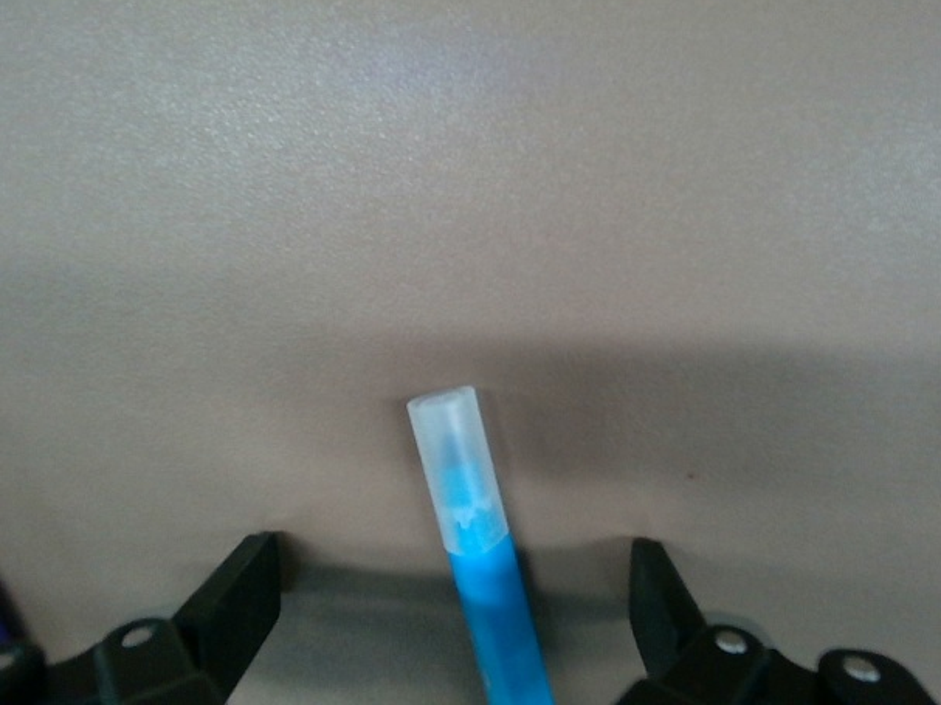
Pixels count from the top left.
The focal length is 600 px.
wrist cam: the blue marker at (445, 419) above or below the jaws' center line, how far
up 0.044 m

